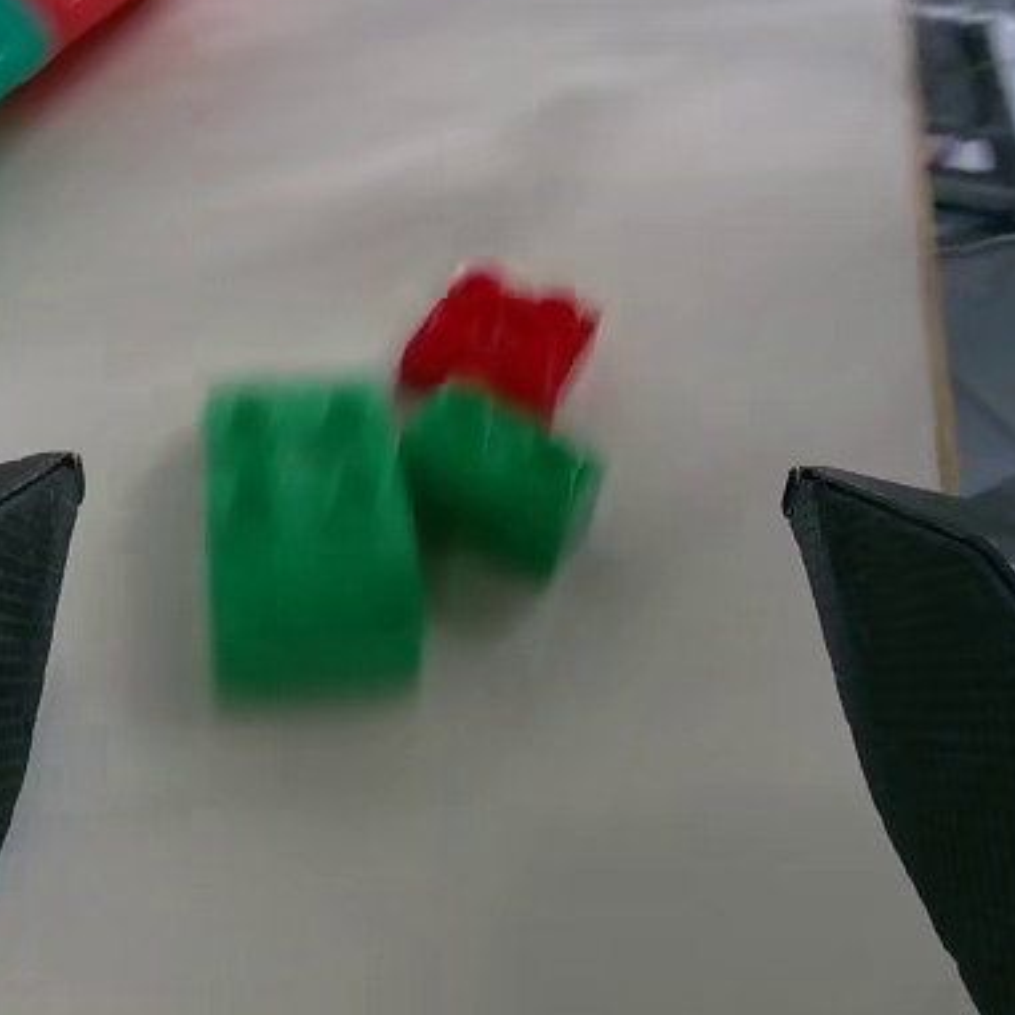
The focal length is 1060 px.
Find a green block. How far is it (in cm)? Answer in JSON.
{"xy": [313, 526], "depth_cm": 15.9}
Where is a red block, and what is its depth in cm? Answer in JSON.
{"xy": [507, 339], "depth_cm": 19.8}
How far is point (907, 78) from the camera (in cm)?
29.3
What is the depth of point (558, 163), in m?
0.264
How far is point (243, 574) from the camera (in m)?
0.153
